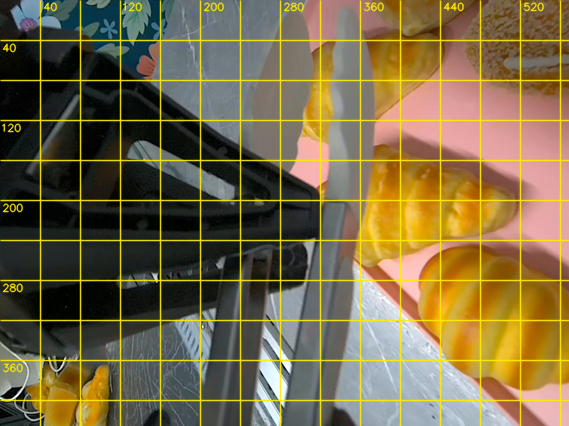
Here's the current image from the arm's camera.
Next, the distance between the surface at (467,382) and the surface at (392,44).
approximately 0.227 m

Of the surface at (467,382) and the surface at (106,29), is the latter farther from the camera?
yes

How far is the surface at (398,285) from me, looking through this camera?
approximately 0.306 m

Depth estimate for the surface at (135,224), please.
approximately 0.095 m

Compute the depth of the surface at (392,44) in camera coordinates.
approximately 0.291 m

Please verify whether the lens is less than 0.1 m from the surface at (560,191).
no

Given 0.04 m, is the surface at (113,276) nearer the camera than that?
no

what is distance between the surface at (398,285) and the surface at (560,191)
approximately 0.116 m

